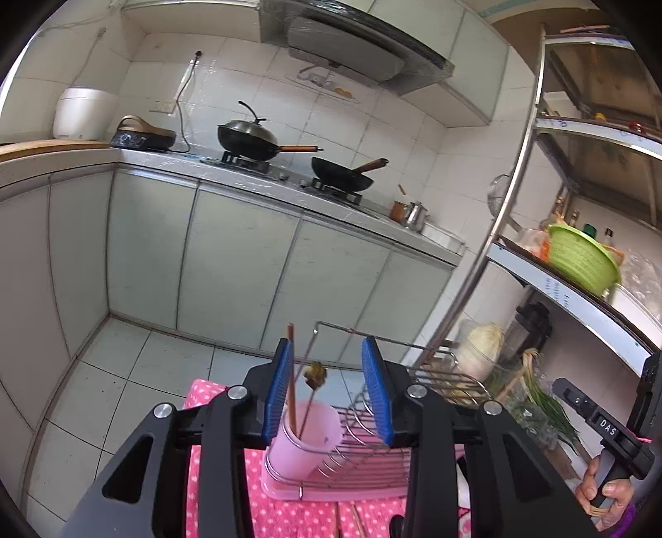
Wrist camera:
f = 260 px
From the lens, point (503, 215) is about 52.3cm away.
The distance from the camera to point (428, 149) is 141.1cm.
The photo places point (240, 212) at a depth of 84.3cm.
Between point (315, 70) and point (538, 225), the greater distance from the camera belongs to point (315, 70).
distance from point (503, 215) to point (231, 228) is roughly 86.2cm
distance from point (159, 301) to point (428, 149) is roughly 173.2cm
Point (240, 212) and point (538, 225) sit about 112.8cm from each other.
